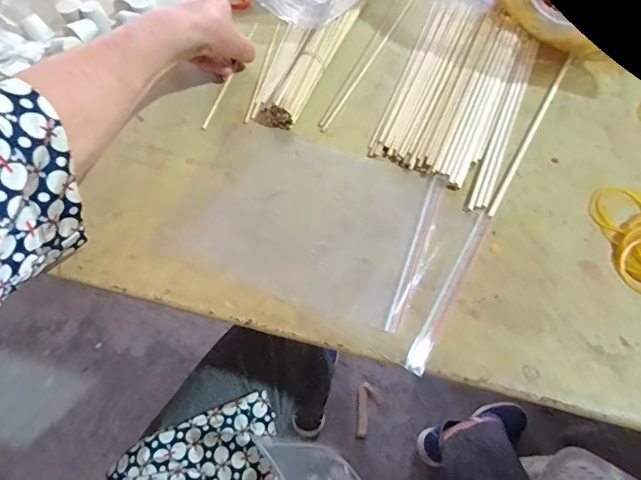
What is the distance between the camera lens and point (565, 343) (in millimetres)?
324

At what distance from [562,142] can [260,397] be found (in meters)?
0.433

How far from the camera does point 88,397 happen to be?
3.370 feet

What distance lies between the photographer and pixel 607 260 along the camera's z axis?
1.157ft

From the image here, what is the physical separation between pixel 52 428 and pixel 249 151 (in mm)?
945

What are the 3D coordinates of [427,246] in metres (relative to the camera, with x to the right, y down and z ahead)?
(0.095, 0.006, 0.370)

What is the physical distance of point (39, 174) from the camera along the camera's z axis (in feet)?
0.921

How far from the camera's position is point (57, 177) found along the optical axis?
293mm

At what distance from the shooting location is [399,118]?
0.431 metres

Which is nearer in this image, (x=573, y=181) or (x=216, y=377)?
(x=573, y=181)

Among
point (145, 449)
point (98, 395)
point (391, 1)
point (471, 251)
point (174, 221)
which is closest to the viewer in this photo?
point (471, 251)

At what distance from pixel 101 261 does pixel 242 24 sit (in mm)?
332

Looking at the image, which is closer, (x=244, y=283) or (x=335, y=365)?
(x=244, y=283)

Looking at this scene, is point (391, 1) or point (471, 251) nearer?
point (471, 251)

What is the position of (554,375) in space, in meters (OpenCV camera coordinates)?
(0.176, 0.102, 0.315)

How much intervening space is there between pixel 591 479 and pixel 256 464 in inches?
22.11

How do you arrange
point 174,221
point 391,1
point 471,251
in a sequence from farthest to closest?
1. point 391,1
2. point 174,221
3. point 471,251

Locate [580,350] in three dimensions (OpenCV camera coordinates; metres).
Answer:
(0.200, 0.085, 0.321)

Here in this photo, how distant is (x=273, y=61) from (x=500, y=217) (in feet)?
1.015

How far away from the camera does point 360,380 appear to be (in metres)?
1.053

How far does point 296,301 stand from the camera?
1.173 ft

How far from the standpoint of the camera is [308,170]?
1.385ft

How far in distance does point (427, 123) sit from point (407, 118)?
2.2 cm
